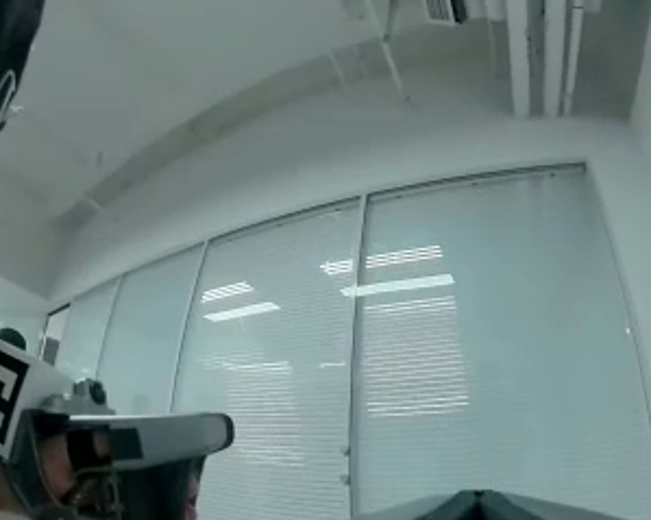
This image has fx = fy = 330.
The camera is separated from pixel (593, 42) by 1.3 m.
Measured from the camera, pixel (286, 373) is 1.4 m away.
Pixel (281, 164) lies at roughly 2.3 m from the camera.
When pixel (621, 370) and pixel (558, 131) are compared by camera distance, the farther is pixel (558, 131).
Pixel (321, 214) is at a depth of 1.8 m.
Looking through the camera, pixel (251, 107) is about 2.9 m away.
